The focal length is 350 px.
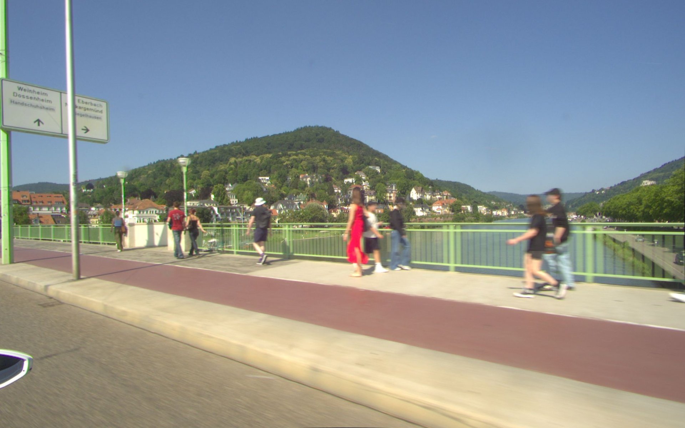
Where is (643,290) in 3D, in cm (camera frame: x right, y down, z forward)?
(498, 112, 581)

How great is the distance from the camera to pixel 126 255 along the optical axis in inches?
492

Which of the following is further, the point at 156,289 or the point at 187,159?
the point at 187,159

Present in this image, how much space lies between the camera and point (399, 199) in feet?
26.4

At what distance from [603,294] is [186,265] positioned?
943cm

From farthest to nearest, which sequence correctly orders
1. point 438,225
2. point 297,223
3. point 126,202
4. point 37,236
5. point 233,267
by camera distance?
point 37,236 > point 126,202 > point 297,223 > point 233,267 > point 438,225

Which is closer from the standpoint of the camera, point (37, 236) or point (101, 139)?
point (101, 139)

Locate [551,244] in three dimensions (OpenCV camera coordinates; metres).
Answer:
(3.11, 0.35, 5.24)

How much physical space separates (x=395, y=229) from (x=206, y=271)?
4733 mm

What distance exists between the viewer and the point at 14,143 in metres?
11.7

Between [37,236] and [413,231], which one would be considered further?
[37,236]

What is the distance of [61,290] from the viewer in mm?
7006

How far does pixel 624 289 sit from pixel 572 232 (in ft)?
4.86

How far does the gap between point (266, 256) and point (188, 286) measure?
262 centimetres

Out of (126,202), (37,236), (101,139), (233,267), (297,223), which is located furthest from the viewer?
(37,236)

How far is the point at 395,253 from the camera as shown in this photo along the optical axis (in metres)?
8.11

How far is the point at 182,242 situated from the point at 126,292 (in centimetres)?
555

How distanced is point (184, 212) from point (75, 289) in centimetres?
495

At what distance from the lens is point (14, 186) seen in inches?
461

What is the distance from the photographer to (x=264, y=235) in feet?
31.4

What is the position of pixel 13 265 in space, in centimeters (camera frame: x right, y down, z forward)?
(-1004, 132, 1067)

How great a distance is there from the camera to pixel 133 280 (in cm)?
774

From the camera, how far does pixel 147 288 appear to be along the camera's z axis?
22.6ft
